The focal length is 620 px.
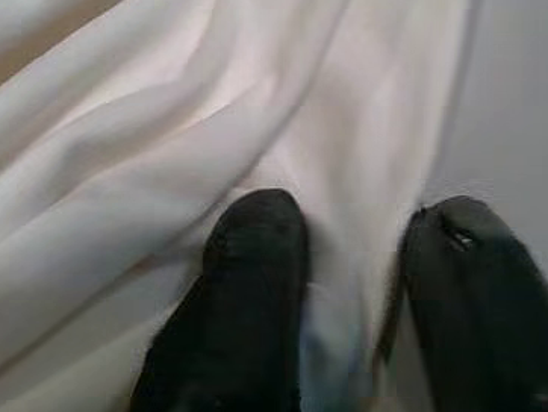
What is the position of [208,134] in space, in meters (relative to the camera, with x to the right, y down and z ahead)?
(-0.012, -0.013, 0.110)

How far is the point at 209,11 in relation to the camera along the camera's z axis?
12.2cm

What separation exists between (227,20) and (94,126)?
33 millimetres

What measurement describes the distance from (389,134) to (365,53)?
18 millimetres

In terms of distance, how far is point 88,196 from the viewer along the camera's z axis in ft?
0.337

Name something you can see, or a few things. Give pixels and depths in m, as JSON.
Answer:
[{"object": "white shirt", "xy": [120, 120], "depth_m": 0.110}]

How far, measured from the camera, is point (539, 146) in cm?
10.5

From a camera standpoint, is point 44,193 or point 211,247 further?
point 44,193

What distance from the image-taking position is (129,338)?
0.328 ft

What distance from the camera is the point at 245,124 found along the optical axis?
0.111m

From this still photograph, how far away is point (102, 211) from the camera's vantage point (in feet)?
0.335

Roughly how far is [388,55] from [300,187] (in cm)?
3.2

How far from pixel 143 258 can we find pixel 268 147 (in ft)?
0.096

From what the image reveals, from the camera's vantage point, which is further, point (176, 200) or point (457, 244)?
point (176, 200)

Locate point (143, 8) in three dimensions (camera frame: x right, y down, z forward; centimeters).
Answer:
(-2.5, -3.8, 11.8)

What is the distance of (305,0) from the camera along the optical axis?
11.8cm

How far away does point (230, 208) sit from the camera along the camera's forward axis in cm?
9.9
